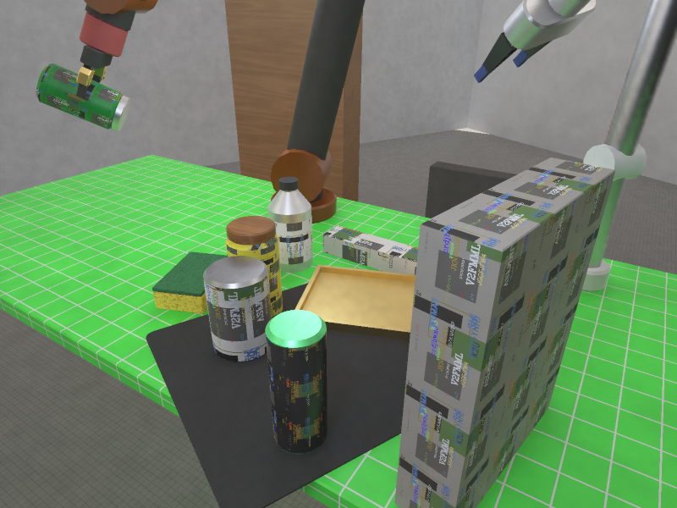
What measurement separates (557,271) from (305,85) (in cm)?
62.7

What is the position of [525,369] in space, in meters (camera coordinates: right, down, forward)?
(0.149, 0.092, 0.376)

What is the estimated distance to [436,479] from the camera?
35.6 centimetres

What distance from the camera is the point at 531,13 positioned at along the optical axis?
675mm

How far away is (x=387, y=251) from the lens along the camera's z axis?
75.5 cm

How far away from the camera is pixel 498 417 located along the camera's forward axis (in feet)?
1.18

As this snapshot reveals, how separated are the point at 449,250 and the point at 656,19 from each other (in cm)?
49.3

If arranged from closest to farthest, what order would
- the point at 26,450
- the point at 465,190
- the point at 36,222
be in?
the point at 36,222
the point at 26,450
the point at 465,190

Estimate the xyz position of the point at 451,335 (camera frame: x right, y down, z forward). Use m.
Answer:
(0.071, 0.052, 0.298)

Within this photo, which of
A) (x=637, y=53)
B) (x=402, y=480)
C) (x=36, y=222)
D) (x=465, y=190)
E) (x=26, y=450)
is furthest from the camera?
(x=465, y=190)

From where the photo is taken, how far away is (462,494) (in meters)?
0.35

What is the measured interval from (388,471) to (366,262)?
39.2cm

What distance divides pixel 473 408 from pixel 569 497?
19.3 cm

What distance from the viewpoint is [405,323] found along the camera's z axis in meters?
0.63

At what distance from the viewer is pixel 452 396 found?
0.32 metres

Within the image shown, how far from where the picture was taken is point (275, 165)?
895 millimetres

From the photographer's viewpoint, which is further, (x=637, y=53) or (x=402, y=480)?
(x=637, y=53)

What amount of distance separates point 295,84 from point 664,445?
73.58 inches

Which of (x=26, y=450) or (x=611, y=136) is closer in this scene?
(x=611, y=136)

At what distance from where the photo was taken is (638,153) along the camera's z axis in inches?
25.01

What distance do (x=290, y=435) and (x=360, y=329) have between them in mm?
205

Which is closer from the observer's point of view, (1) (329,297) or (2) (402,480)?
(2) (402,480)

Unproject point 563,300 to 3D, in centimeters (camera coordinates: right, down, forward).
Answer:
(18.8, 3.9, 39.5)
